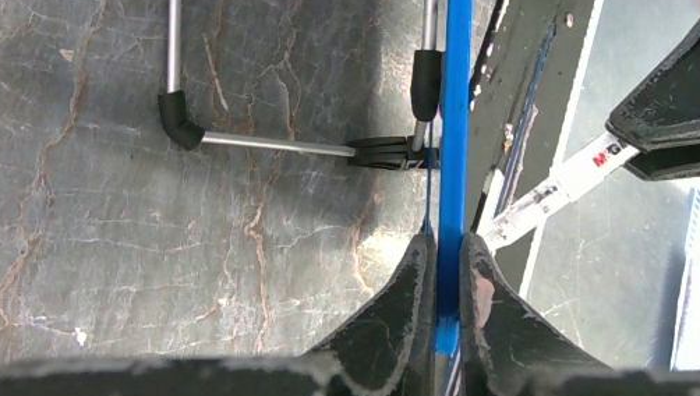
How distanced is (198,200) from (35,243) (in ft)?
0.208

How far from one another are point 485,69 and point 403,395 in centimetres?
37.7

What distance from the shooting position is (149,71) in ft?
0.857

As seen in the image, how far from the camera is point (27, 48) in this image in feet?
0.765

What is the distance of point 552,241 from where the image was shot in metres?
0.482

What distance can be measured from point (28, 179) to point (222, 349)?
109 mm

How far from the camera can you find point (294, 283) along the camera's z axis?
315 mm

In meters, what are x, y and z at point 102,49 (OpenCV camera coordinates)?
(-0.094, -0.058, 0.249)

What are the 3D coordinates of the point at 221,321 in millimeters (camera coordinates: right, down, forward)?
(-57, 56, 289)

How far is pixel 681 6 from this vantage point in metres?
0.678

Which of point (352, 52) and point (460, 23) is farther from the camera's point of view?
point (352, 52)

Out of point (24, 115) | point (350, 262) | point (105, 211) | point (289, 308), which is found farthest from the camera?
point (350, 262)

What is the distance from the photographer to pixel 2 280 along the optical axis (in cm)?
23.3

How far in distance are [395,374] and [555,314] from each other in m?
0.454

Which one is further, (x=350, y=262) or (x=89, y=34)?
(x=350, y=262)

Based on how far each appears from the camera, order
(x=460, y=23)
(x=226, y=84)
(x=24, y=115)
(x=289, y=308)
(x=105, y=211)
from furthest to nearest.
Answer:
1. (x=289, y=308)
2. (x=226, y=84)
3. (x=105, y=211)
4. (x=24, y=115)
5. (x=460, y=23)

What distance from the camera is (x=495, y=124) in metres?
0.424

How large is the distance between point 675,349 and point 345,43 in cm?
58.1

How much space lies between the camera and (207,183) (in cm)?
28.1

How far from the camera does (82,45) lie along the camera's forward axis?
24.5 cm

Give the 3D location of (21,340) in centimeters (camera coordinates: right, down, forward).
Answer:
(-11.5, 5.0, 23.9)

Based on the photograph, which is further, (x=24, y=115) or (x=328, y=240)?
(x=328, y=240)

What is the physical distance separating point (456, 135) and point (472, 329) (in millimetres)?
60
